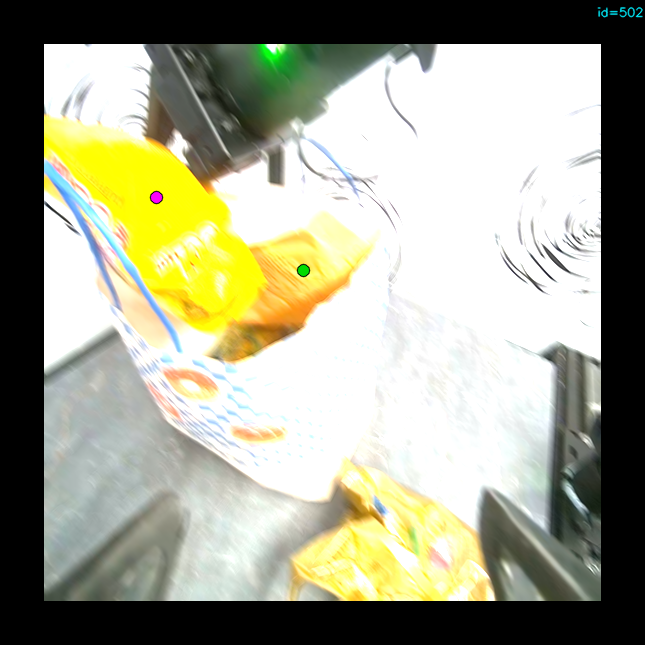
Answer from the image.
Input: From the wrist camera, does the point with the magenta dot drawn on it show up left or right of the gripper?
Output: left
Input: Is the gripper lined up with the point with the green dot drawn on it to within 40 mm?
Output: yes
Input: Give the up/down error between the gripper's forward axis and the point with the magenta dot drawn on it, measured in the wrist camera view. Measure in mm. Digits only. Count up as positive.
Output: +68
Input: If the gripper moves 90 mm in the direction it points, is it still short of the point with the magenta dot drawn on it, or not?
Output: yes
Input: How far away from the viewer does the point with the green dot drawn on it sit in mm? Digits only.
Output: 308
